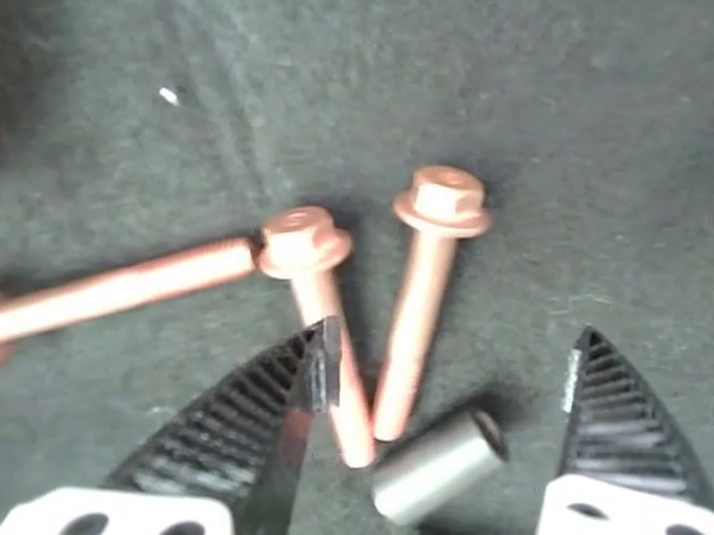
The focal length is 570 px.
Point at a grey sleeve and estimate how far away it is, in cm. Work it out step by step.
Pixel: (438, 470)
Edge pixels: (376, 506), (497, 425)
Size in the image = sqrt((497 - 376)^2 + (506 - 425)^2) = 146 px
Physical size: about 4.1 cm
Depth = focal length * physical size / size in the image = 570 * 4.1 / 146 = 16.0 cm
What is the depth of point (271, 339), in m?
0.150
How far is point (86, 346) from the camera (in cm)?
14.7
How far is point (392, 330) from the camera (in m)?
0.148
